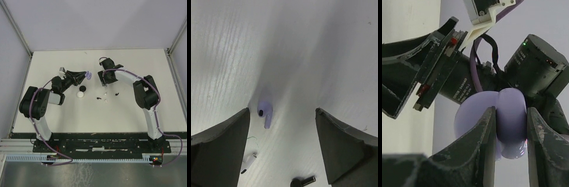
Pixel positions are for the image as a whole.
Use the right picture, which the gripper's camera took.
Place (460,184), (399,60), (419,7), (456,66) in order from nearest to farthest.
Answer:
(460,184)
(399,60)
(456,66)
(419,7)

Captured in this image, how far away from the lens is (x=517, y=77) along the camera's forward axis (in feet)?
0.84

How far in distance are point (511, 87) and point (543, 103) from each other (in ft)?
0.15

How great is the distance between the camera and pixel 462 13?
2.665 feet

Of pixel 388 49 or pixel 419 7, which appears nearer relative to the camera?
pixel 388 49

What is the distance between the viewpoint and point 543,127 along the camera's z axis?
0.336 feet

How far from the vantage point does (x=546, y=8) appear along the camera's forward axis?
2.598ft

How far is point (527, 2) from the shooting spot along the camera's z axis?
0.79m

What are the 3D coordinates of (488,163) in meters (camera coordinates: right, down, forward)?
(0.006, 0.030, 0.099)

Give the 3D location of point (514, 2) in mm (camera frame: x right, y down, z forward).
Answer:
(41, -97, 237)

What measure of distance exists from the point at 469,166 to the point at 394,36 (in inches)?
15.39

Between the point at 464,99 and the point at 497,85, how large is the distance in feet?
0.14

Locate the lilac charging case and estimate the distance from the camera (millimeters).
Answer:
(499,123), 143 millimeters

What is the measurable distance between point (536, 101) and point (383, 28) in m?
0.26

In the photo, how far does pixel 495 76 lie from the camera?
28.3cm

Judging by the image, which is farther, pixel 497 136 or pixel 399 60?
pixel 399 60

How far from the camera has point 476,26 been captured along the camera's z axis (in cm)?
24.4

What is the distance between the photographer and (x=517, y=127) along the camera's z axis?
0.14 meters
